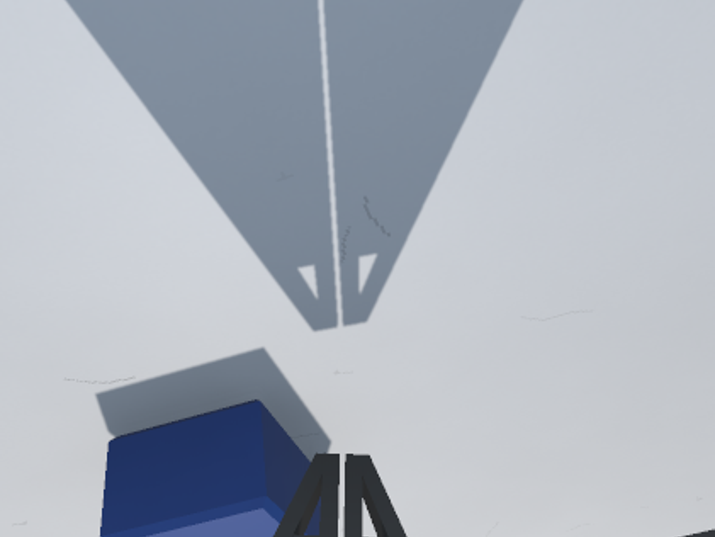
est. distance the block at pixel (202, 495) to the point at (218, 359): 2.6 cm
distance between the point at (669, 418) and the point at (95, 248): 14.5 cm
the block at pixel (202, 495) camera distance: 13.3 cm
